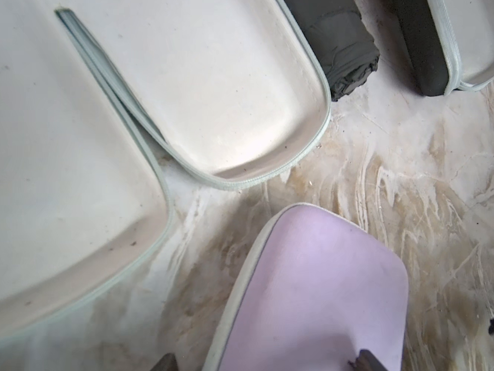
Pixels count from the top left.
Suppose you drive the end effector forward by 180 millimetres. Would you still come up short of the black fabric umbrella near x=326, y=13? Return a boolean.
false
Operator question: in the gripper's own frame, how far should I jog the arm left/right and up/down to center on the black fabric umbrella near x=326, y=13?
The gripper should go 0.034 metres right and 0.124 metres up.
